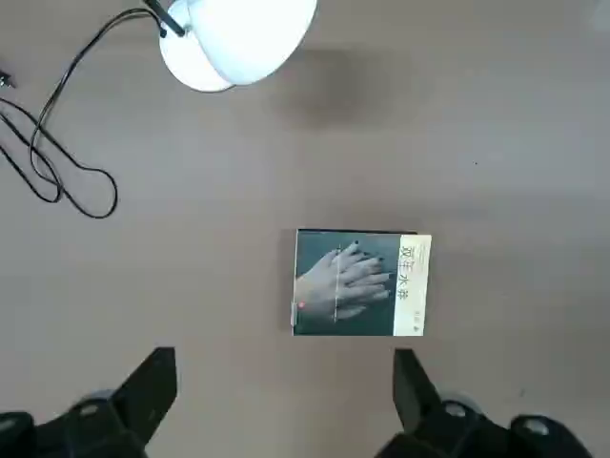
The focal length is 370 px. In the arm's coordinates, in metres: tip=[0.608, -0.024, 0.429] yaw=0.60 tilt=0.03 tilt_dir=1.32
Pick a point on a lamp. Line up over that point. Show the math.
Lamp: at (238, 37)
Spot straight below the gripper: (298, 240)
Offset right in the picture ≈ -0.040 m
Offset up in the picture ≈ 0.184 m
Picture right, in the arm's axes = (cos(yaw), sin(yaw)) = (cos(0.60), sin(0.60)) = (0.825, 0.565)
Picture up, in the arm's axes = (-sin(yaw), cos(yaw)) = (-0.565, 0.825)
Move = offset right * picture right + offset up * picture up = -0.040 * (0.825, 0.565) + 0.184 * (-0.565, 0.825) = (-0.137, 0.129) m
New position = tip + move = (0.608, -0.024) + (-0.137, 0.129) = (0.471, 0.105) m
Length of the move = sqrt((-0.137)^2 + 0.129^2) = 0.188 m
Lined up before the move (within 0.02 m)? 0.188 >= 0.02, so no
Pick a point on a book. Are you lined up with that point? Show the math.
Book: at (360, 281)
Spot straight below the gripper: (298, 240)
Offset right in the picture ≈ 0.095 m
Offset up in the picture ≈ -0.065 m
Picture right, in the arm's axes = (cos(yaw), sin(yaw)) = (cos(0.60), sin(0.60)) = (0.825, 0.565)
Picture up, in the arm's axes = (-sin(yaw), cos(yaw)) = (-0.565, 0.825)
Move = offset right * picture right + offset up * picture up = 0.095 * (0.825, 0.565) + (-0.065) * (-0.565, 0.825) = (0.115, 0.000) m
New position = tip + move = (0.608, -0.024) + (0.115, 0.000) = (0.723, -0.024) m
Length of the move = sqrt(0.115^2 + 0.000^2) = 0.115 m
Lined up (within 0.02 m)? 0.115 >= 0.02, so no
